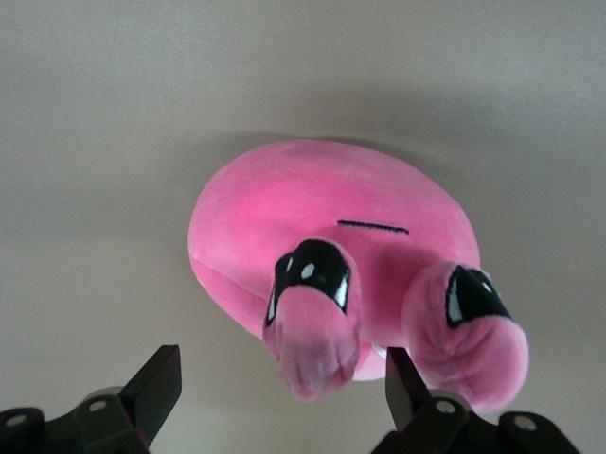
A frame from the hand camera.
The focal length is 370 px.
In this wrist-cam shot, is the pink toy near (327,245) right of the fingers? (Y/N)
Y.

